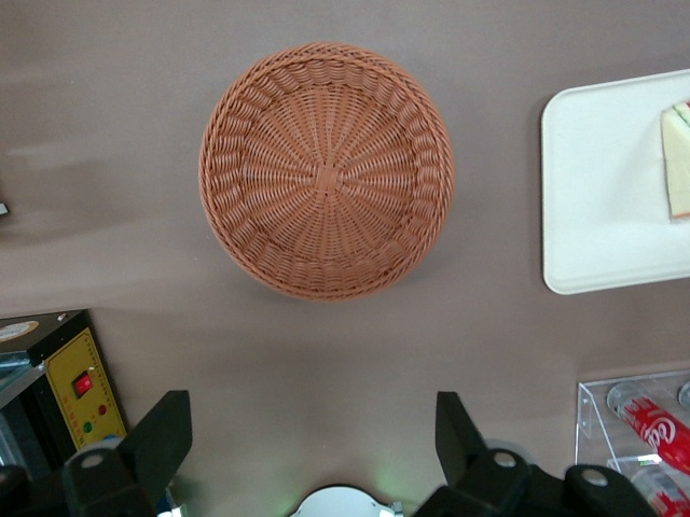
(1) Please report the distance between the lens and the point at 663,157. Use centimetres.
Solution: Looks like 52.6 cm.
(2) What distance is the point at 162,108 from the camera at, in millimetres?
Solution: 506 mm or so.
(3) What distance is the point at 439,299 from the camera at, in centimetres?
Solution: The depth is 58.4 cm.
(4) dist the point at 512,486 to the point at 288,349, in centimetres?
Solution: My estimate is 53.3 cm.
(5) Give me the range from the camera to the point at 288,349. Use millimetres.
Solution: I'd say 607 mm.
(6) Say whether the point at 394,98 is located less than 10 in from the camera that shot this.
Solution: No
